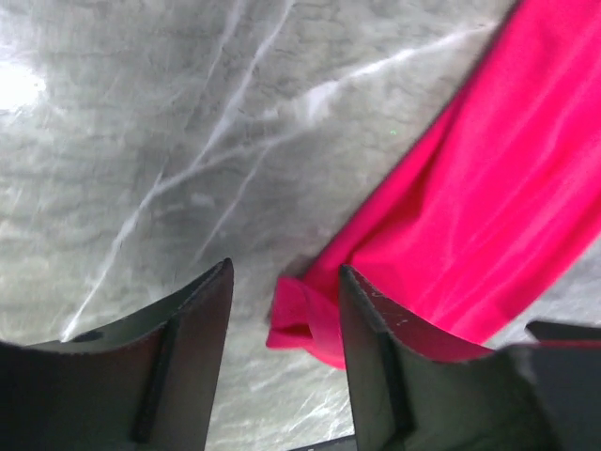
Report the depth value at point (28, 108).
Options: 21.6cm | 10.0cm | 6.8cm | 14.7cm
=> 10.0cm
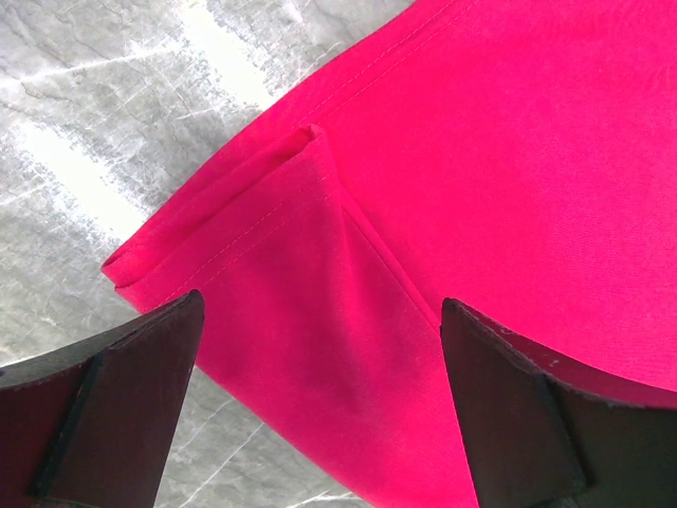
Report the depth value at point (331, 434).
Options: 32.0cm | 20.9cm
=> 20.9cm
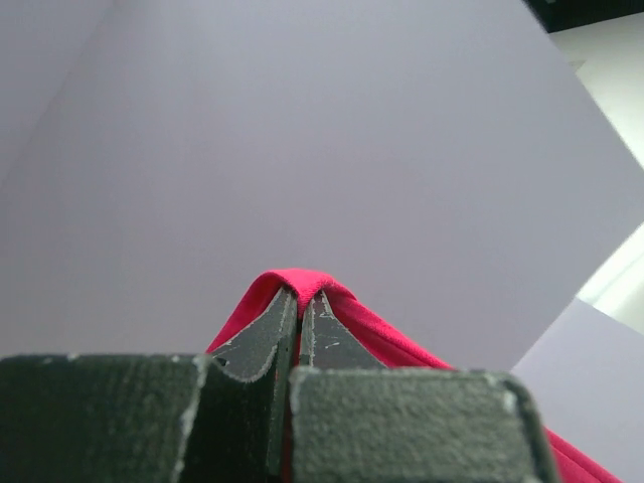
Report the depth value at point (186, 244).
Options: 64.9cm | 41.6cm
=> 64.9cm
